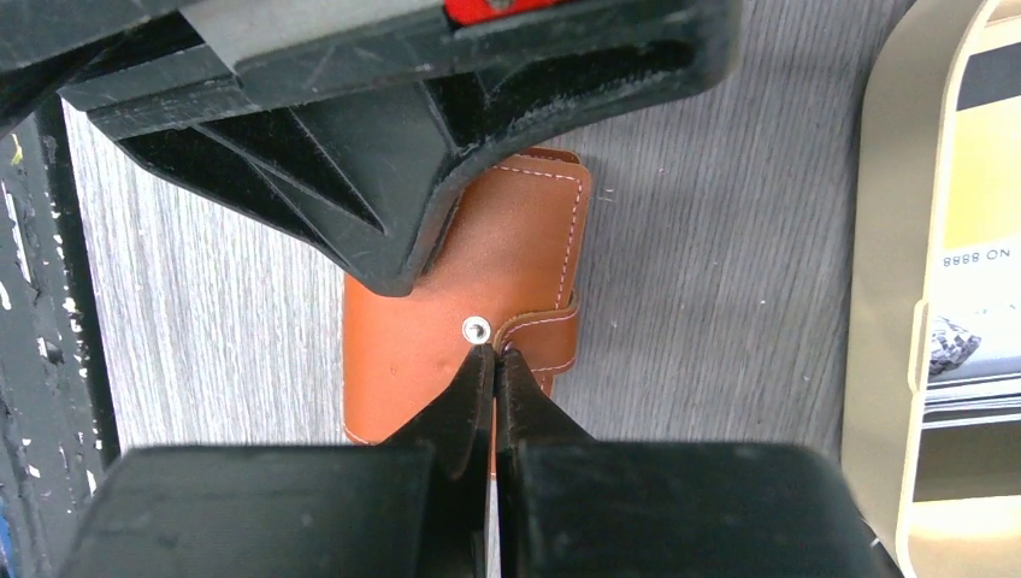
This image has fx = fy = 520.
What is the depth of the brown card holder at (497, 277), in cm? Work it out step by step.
Real span ≈ 7.1 cm
Edge pixels: (344, 295), (574, 295)
Span in the image = 574 - 344 = 230 px
Depth = focal length × real span / span in the image = 520 × 7.1 / 230 = 16.1 cm
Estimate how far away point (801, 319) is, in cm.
17.2
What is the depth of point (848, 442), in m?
0.17
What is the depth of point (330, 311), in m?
0.19
